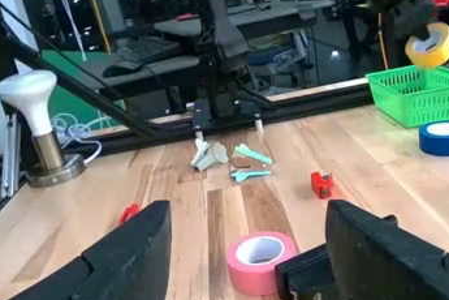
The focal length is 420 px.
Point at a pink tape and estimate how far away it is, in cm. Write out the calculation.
Pixel: (266, 248)
Edge pixels: (261, 232), (261, 295)
Size in the image = 295 - 232 = 63 px
Real size: about 5.8 cm
Depth = focal length * real size / size in the image = 420 * 5.8 / 63 = 38.7 cm
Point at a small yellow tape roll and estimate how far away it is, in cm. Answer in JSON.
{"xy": [431, 52], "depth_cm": 55.9}
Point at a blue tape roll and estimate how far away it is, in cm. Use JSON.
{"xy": [445, 141], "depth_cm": 51.7}
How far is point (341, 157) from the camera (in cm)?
57.7
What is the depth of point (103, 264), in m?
0.07
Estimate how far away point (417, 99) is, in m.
0.61
